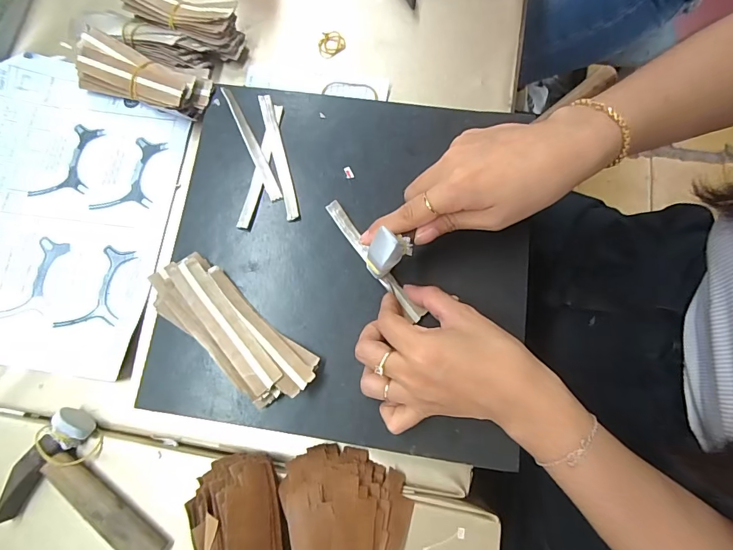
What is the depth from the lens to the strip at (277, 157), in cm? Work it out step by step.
Edge pixels: (265, 95), (293, 220)
Actual size across the line of sight ~ 11.5 cm
Size in pixels = sqrt((293 - 265)**2 + (220 - 95)**2) = 128 px
Focal length ~ 400 px
Depth = focal length * actual size / size in pixels = 400 * 11.5 / 128 = 35.9 cm
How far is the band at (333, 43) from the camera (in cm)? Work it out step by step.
Edge pixels: (317, 44), (346, 44)
Actual size across the line of sight ~ 2.9 cm
Size in pixels = 346 - 317 = 29 px
Depth = focal length * actual size / size in pixels = 400 * 2.9 / 29 = 40.0 cm
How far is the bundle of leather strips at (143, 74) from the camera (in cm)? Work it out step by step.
Edge pixels: (76, 48), (207, 107)
Actual size across the line of sight ~ 14.0 cm
Size in pixels = sqrt((207 - 76)**2 + (107 - 48)**2) = 144 px
Depth = focal length * actual size / size in pixels = 400 * 14.0 / 144 = 38.9 cm
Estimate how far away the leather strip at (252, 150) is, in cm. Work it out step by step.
Edge pixels: (227, 88), (277, 201)
Actual size across the line of sight ~ 11.2 cm
Size in pixels = sqrt((277 - 227)**2 + (201 - 88)**2) = 124 px
Depth = focal length * actual size / size in pixels = 400 * 11.2 / 124 = 36.1 cm
